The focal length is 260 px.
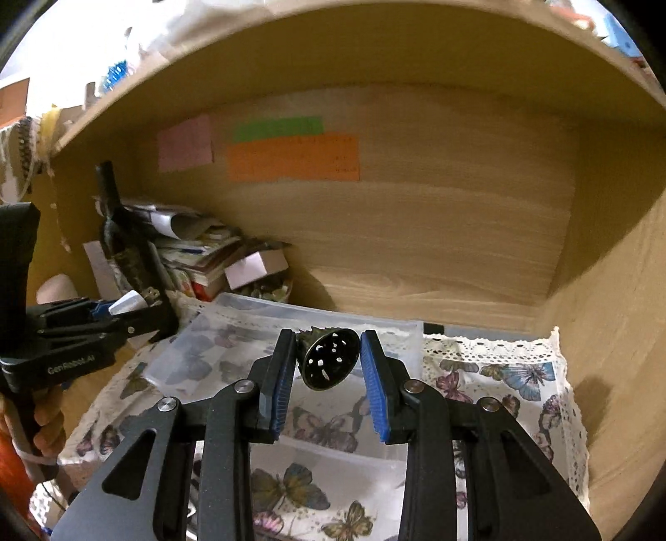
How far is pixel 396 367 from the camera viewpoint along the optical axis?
9.3cm

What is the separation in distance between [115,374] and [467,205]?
558mm

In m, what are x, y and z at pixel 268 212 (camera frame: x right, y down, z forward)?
(-0.090, -0.098, 0.385)

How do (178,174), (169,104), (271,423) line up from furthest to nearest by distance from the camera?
1. (178,174)
2. (169,104)
3. (271,423)

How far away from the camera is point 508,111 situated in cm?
20.6

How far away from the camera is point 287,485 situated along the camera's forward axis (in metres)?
0.176

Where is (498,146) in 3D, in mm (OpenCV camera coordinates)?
(212, -160, 235)

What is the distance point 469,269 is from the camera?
0.329 meters

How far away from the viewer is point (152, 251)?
315 millimetres

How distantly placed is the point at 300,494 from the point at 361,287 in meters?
0.302

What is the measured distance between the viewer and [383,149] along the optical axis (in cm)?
28.9

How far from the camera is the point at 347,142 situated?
0.298 meters

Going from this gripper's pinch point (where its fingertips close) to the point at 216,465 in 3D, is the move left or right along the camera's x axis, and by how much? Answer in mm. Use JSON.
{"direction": "left", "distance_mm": 28}

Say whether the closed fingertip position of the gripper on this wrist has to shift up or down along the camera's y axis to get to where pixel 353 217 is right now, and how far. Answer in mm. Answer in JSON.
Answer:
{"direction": "up", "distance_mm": 118}

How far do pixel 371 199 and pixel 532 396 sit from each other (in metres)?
0.341

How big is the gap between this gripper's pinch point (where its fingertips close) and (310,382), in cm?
2.1

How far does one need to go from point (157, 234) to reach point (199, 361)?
0.199 m

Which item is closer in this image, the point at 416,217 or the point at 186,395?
the point at 186,395

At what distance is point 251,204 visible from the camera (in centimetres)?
38.7

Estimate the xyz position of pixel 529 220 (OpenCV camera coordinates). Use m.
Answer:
(0.276, -0.075, 0.263)

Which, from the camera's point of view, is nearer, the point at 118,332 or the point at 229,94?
the point at 118,332

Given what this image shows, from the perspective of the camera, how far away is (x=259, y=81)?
223mm

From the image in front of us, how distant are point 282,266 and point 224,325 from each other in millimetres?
127

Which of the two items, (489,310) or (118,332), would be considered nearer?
(118,332)

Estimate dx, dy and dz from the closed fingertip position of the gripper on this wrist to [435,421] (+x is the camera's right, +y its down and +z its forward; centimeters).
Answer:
(3.0, 0.5, -6.9)

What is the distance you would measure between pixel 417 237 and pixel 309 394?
24.5 cm

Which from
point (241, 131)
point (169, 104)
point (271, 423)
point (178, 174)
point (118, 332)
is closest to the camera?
point (271, 423)
